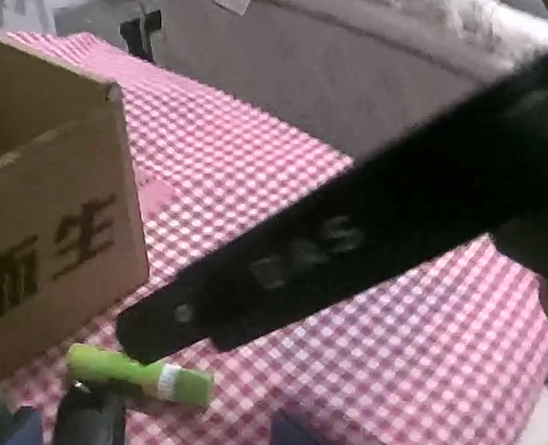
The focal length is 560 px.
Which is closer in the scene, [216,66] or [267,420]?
[267,420]

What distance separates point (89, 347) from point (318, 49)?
0.483m

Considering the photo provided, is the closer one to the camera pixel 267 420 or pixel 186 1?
pixel 267 420

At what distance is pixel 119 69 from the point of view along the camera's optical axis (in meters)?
0.447

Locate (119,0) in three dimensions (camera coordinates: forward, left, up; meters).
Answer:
(1.858, 0.520, 0.817)

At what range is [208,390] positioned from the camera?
0.705 feet

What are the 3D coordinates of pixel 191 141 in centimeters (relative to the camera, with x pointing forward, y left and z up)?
(36.6, 5.3, 5.4)

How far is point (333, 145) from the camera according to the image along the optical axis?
2.237ft

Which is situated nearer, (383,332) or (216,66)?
(383,332)

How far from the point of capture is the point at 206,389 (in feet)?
0.703

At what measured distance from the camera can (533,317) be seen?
26.7 cm

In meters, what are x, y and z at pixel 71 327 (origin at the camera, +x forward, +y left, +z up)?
(0.236, 0.091, -0.047)

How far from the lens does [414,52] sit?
531mm

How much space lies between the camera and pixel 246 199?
0.322m

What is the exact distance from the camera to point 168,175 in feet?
1.106

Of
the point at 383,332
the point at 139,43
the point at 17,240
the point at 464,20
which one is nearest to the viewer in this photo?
the point at 17,240

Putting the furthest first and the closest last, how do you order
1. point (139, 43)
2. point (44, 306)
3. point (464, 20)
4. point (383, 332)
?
point (139, 43) > point (464, 20) > point (383, 332) > point (44, 306)

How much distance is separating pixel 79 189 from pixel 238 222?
0.119 m

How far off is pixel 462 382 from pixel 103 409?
15.6 cm

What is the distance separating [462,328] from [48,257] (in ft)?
0.629

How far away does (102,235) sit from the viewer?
22.5 cm

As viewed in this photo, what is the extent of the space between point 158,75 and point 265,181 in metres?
0.163

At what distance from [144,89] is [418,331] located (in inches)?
10.86
